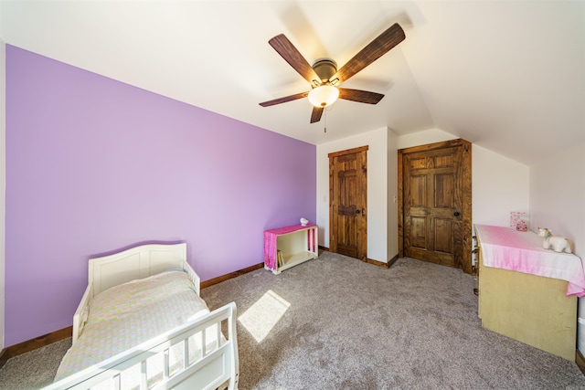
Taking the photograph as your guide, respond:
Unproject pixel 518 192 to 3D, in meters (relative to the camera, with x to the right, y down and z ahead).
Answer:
(3.09, -0.04, 2.43)

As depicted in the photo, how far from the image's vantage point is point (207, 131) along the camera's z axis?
238cm

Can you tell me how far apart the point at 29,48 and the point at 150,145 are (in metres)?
0.97

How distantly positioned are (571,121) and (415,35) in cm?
121

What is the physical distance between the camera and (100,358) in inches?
36.1

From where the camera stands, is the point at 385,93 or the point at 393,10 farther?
the point at 385,93

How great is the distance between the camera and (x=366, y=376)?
1.21m

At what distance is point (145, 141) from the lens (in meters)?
1.93

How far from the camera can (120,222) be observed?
1772 millimetres

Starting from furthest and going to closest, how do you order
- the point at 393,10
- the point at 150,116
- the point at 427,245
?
1. the point at 427,245
2. the point at 150,116
3. the point at 393,10

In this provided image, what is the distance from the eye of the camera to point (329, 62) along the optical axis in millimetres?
1409

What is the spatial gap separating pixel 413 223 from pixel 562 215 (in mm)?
1751

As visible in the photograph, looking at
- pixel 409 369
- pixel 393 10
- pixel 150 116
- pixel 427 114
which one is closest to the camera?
pixel 393 10

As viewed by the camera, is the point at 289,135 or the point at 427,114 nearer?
the point at 427,114

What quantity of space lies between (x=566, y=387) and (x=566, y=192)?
1437mm

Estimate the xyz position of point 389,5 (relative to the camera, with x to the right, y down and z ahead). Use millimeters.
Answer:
(556, -1080, 1016)

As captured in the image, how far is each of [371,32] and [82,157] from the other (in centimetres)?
259

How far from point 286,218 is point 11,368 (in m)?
2.92

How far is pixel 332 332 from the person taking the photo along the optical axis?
63.2 inches

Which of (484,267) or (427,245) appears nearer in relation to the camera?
(484,267)

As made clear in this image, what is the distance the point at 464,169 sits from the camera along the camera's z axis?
2744 mm

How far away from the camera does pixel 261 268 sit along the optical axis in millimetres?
2957

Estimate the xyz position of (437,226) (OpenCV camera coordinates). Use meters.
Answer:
(2.47, 0.55, 3.03)
